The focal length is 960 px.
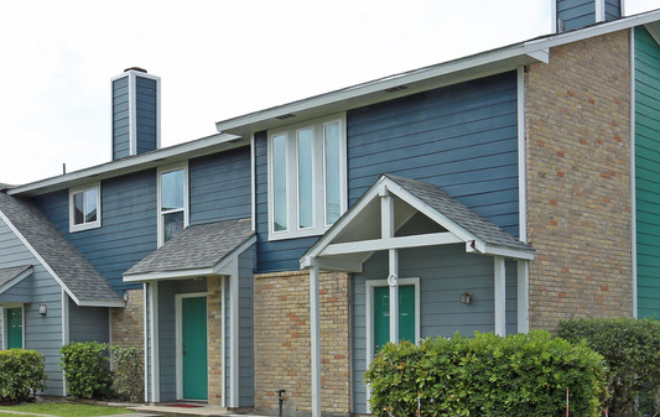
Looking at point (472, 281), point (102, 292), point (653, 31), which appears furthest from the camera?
point (102, 292)

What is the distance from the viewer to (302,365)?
16856mm

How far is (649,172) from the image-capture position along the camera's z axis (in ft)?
57.3

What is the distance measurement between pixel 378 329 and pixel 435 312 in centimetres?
125

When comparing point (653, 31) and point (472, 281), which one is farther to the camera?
point (653, 31)

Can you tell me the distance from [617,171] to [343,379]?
18.9ft

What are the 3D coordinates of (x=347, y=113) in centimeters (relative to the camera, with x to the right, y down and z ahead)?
(29, -163, 1676)

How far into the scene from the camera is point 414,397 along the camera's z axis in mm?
12876

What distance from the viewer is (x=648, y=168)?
57.2 feet

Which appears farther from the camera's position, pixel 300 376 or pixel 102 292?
pixel 102 292

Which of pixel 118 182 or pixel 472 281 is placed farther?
pixel 118 182

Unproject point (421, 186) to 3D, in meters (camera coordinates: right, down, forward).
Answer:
(1.39, -0.33, 14.91)

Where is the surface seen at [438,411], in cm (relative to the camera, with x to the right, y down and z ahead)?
(143, 268, 1270)

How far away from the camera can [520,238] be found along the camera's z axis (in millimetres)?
14168

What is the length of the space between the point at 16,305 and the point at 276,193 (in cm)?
885

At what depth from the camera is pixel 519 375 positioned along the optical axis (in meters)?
12.0

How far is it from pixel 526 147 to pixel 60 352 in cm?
1210

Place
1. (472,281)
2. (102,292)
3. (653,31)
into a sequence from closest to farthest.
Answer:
(472,281), (653,31), (102,292)

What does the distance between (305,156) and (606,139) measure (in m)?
5.11

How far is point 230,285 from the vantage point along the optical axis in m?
17.5

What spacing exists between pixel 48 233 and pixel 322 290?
32.5ft

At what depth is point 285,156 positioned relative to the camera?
17791 millimetres

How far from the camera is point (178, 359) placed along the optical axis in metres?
19.9
